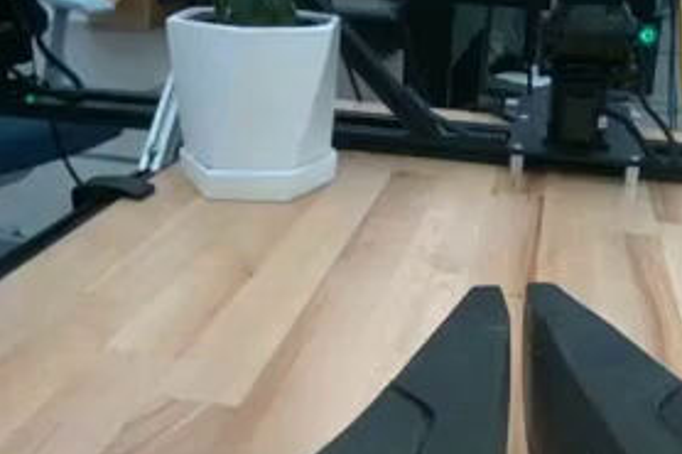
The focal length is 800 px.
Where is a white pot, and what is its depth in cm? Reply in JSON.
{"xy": [256, 69], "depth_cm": 60.0}
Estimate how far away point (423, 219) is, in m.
0.627
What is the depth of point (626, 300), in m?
0.517
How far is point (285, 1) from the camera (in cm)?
63.3
